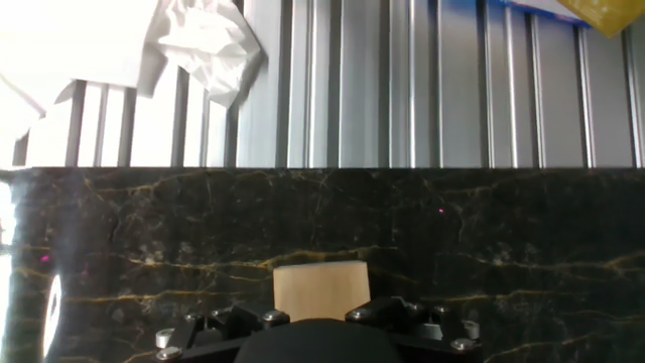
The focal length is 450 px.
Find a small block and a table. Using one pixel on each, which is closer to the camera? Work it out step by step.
Small block: at (321, 290), depth: about 28.3 cm
Table: at (504, 233), depth: about 34.7 cm
Compare the depths: 28.3 < 34.7
Closer: small block
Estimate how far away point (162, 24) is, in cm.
36.4
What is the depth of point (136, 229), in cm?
34.3
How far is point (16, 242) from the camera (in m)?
0.34
